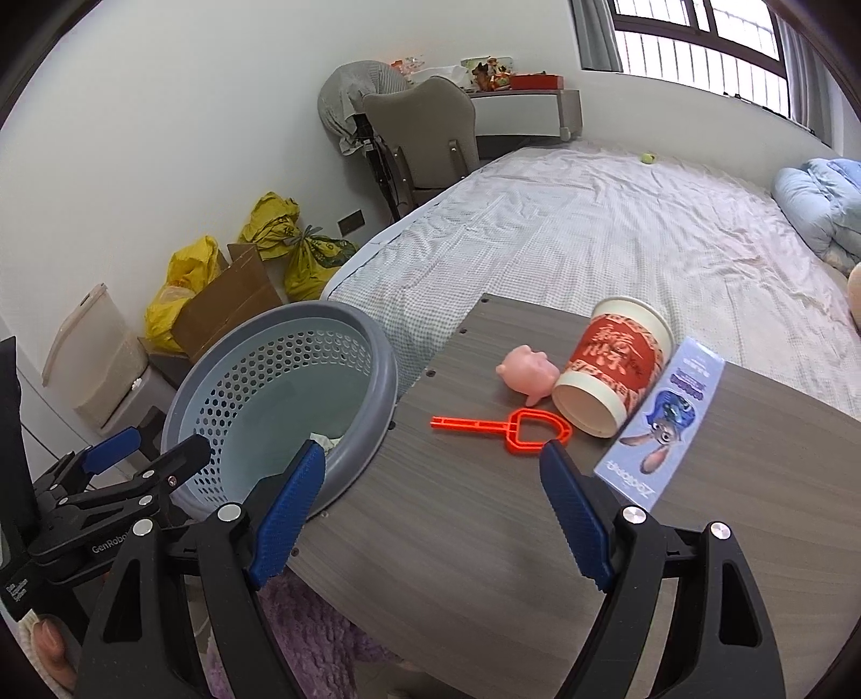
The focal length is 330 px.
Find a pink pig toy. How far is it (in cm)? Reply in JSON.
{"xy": [525, 371], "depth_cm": 22.3}
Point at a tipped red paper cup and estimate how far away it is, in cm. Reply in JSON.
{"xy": [614, 366], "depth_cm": 18.2}
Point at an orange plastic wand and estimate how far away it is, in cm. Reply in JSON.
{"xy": [501, 428], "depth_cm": 22.1}
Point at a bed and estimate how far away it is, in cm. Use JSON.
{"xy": [619, 237], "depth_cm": 54.7}
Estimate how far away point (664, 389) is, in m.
0.19
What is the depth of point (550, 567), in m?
0.16
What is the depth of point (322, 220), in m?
1.43
